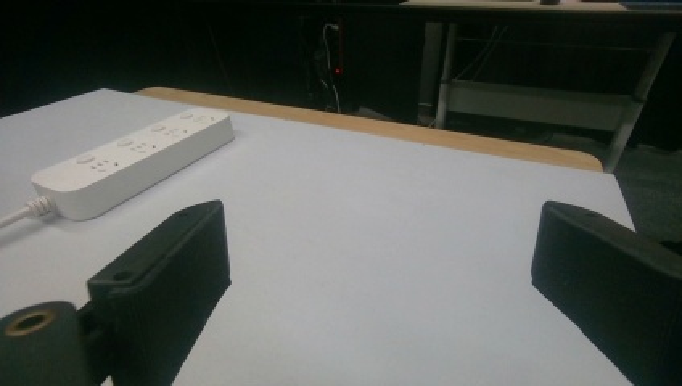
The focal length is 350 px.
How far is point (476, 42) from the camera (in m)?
1.810
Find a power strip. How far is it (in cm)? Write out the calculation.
Position in the image: (132, 163)
Endpoints: (54, 199), (230, 125)
Size in the image = √((230 - 54)² + (199 - 125)²) = 191 px
Physical size ≈ 19.6 cm
Distance = focal length · physical size / size in the image = 350 · 19.6 / 191 = 35.9 cm
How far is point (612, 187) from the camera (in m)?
0.339
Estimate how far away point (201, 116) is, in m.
0.434
